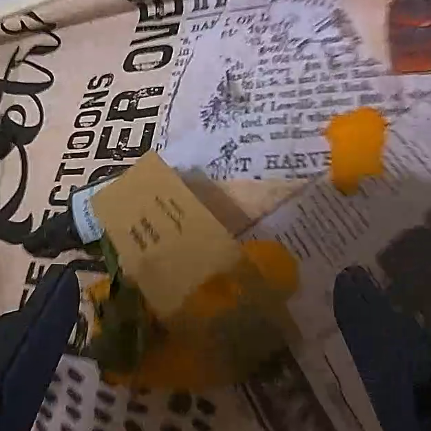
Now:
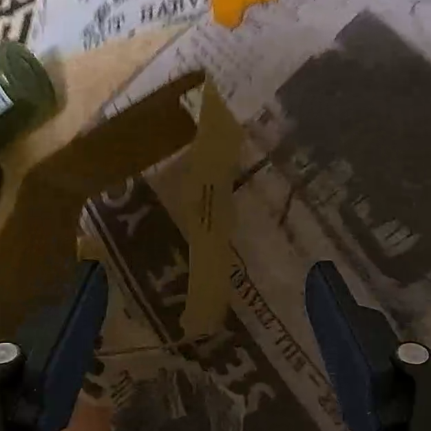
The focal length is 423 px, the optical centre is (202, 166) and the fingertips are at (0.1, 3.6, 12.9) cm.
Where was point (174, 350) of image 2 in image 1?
out of view
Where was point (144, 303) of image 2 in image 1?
[256, 406]
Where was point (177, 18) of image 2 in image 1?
[299, 173]
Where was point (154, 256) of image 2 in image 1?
[268, 371]
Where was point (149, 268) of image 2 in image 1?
[263, 380]
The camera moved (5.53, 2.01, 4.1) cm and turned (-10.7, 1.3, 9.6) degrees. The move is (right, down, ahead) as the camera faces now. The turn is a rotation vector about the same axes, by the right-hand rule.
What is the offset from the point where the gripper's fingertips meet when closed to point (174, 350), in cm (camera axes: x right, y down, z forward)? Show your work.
In image 1: out of view, so can't triangulate
Depth ≈ 13.6 cm
Right of the camera ≈ -1.0 cm
Down from the camera ≈ 6.3 cm
From the fingertips = (right, down, depth) − fingertips = (-1.0, 6.3, 13.6) − (0.1, 3.6, 12.9) = (-1.1, 2.7, 0.7) cm
Between the fingers? no
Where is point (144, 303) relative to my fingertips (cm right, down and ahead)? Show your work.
In image 1: (256, 406)
Lens distortion: too large to triangulate
Depth ≈ 14.5 cm
Right of the camera ≈ -2.1 cm
Down from the camera ≈ 4.9 cm
From the fingertips = (right, down, depth) − fingertips = (-2.1, 4.9, 14.5) − (0.1, 3.6, 12.9) = (-2.2, 1.3, 1.6) cm
Between the fingers? maybe
